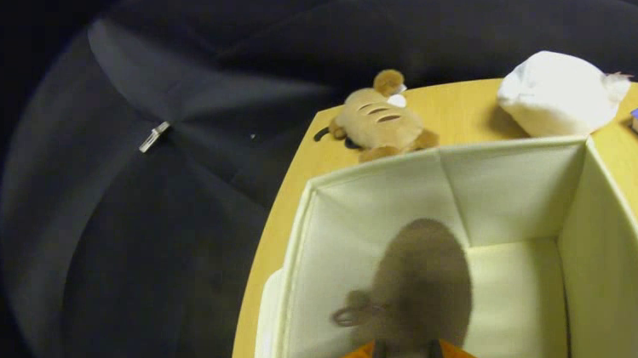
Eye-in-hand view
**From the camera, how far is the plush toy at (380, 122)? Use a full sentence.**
From the look of it, the plush toy at (380, 122) is 39.1 centimeters from the camera.

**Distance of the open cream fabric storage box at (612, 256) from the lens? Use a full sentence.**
The range from the camera to the open cream fabric storage box at (612, 256) is 7.9 centimeters.

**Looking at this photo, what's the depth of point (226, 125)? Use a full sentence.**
The camera is separated from point (226, 125) by 79.2 centimeters.

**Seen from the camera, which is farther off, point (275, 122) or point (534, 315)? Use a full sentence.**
As for point (275, 122) and point (534, 315), the farther away is point (275, 122).

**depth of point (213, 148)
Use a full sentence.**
Seen from the camera, point (213, 148) lies at a depth of 78.3 centimeters.

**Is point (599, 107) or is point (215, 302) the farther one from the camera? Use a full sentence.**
Of the pair point (599, 107) and point (215, 302), the one farther out is point (215, 302).

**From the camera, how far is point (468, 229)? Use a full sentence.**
The camera is separated from point (468, 229) by 20.7 centimeters.

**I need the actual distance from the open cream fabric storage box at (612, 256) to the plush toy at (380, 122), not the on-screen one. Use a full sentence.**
The open cream fabric storage box at (612, 256) and the plush toy at (380, 122) are 34.6 centimeters apart.

